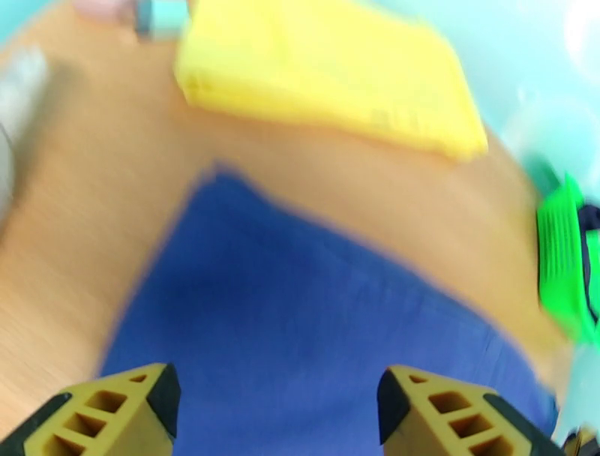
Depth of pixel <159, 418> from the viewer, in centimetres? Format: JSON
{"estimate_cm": 7.3}
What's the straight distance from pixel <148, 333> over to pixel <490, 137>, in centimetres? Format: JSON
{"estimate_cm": 49.5}
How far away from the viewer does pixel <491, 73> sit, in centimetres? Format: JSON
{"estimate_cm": 37.4}
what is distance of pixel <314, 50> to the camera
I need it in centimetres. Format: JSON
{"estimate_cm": 24.5}
